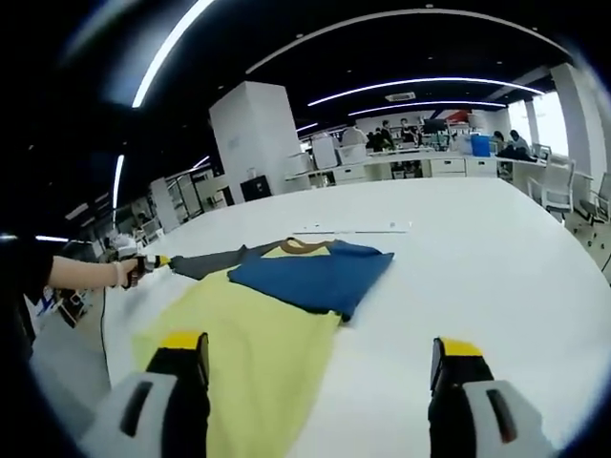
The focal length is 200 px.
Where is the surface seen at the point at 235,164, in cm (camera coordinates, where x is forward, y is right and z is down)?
(281.9, -128.6, -124.0)

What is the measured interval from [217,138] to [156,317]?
3.403 metres

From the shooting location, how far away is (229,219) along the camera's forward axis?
3.189 ft

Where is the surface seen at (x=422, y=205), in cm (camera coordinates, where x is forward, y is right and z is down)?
(50.3, 29.4, -10.5)

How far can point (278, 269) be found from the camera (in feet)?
1.159

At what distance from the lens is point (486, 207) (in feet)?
1.276

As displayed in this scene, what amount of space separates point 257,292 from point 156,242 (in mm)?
1370

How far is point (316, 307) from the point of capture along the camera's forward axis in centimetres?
23.7

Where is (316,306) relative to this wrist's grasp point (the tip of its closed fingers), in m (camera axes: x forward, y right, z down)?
(0.110, -0.012, 0.022)

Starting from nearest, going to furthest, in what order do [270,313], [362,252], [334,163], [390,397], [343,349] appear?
1. [390,397]
2. [343,349]
3. [270,313]
4. [362,252]
5. [334,163]

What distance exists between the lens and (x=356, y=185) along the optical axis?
38.11 inches

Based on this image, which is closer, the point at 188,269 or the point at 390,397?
the point at 390,397

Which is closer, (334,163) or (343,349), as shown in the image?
(343,349)

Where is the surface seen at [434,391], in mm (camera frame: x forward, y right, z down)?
(62, 54, 68)

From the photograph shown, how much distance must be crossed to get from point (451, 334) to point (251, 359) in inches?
8.36

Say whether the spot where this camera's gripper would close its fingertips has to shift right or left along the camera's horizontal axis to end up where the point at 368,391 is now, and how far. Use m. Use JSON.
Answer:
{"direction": "right", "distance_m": 0.033}

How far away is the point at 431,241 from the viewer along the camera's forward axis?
0.323m

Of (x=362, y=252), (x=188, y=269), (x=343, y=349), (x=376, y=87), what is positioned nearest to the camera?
(x=343, y=349)

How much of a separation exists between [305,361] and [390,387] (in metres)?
0.087

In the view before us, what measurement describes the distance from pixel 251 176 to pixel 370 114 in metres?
4.508

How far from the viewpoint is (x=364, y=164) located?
82.65 inches

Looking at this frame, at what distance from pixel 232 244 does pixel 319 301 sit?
1.426ft

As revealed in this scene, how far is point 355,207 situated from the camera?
61.8 cm

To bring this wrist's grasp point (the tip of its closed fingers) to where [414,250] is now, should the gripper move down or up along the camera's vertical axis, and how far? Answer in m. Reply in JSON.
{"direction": "up", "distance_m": 0.043}

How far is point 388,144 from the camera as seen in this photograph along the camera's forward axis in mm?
4454

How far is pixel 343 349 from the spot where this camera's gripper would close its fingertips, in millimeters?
79

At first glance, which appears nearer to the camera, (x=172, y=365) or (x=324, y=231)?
(x=172, y=365)
